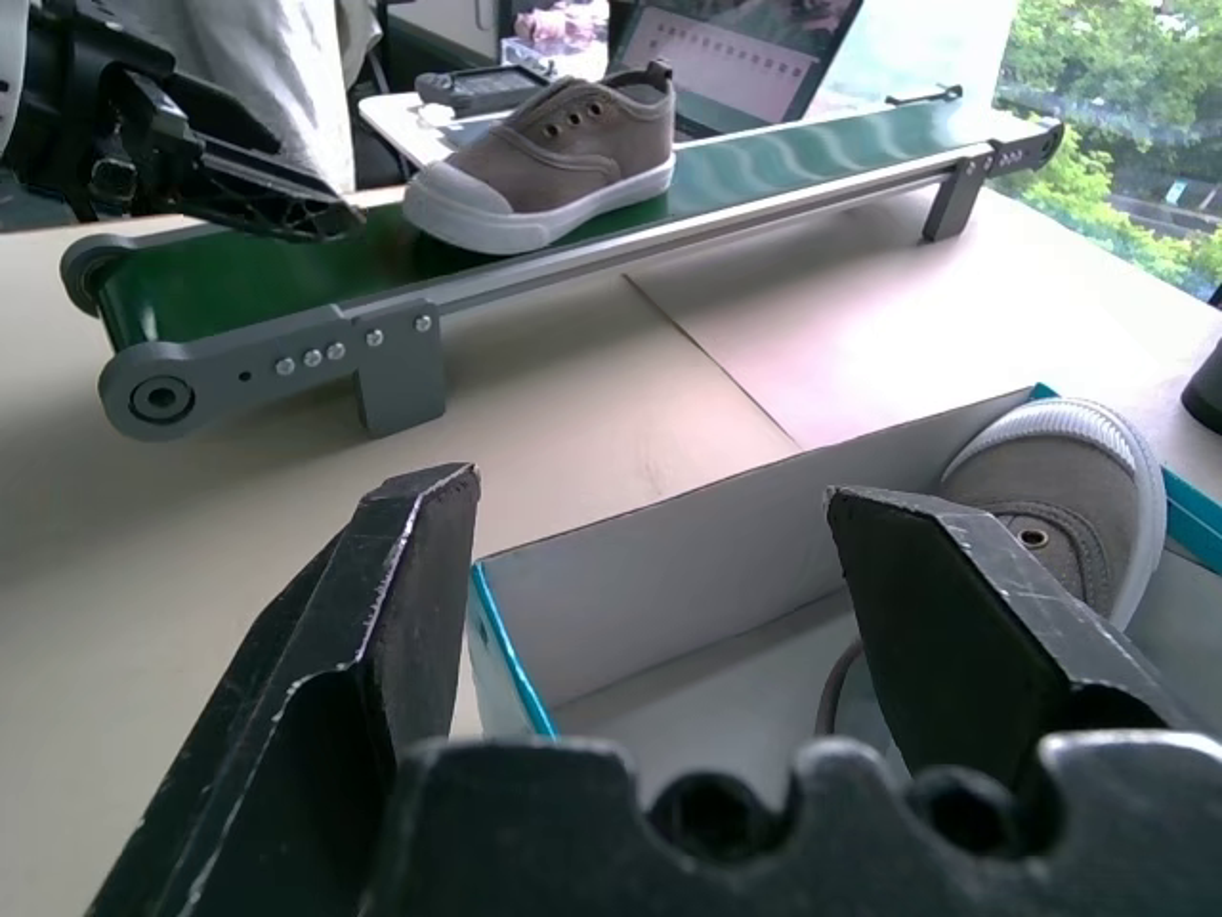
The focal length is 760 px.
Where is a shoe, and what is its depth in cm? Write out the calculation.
Location: (583, 151)
Edge pixels: (521, 106), (575, 226)
Size in the image = √((575 - 521)² + (226 - 106)²) = 132 px
Actual size ≈ 6.3 cm
Depth = focal length × actual size / size in the image = 760 × 6.3 / 132 = 36.3 cm
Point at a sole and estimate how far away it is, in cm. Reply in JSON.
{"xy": [461, 224], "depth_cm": 35.8}
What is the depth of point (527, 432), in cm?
37.6
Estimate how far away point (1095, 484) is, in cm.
22.9
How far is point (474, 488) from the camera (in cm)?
10.3
